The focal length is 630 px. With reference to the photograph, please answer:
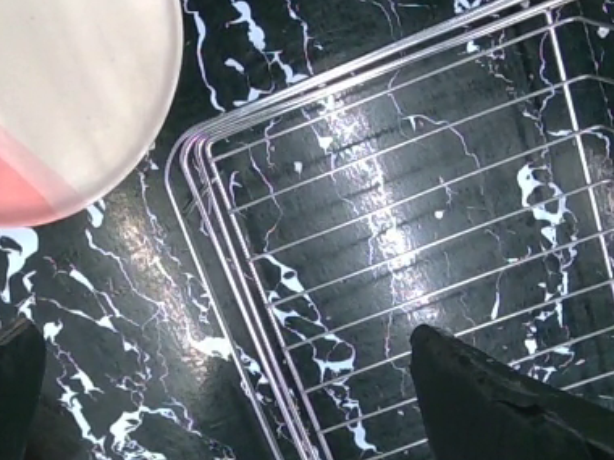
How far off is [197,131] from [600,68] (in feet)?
0.77

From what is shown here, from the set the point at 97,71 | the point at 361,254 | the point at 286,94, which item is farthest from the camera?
the point at 361,254

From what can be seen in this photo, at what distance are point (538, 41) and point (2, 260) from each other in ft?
1.11

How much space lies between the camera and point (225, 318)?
15.21 inches

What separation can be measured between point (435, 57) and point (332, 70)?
0.200 feet

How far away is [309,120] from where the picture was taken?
0.37 metres

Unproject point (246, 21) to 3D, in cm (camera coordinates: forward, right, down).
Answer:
(35.1, -3.4, -11.5)

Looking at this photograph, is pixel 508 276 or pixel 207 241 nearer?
pixel 207 241

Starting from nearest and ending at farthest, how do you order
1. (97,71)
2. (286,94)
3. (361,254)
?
(97,71)
(286,94)
(361,254)

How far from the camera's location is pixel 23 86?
332 mm

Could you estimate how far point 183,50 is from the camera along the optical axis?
0.35m

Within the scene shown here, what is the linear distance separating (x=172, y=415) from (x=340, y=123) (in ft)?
0.69

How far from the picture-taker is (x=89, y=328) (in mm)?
376

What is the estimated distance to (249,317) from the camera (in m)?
0.39

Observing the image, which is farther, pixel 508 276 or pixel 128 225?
pixel 508 276

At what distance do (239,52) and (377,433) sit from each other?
0.843ft

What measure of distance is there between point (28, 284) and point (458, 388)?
1.021ft

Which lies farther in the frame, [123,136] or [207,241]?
[207,241]

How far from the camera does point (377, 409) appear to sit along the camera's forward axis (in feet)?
1.36

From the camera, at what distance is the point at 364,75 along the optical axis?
14.28 inches

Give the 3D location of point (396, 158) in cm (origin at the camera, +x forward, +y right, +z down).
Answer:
(38.0, 5.2, -4.2)

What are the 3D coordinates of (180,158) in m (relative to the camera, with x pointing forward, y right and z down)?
(0.361, -0.074, -0.041)

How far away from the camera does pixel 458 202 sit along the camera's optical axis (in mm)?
391
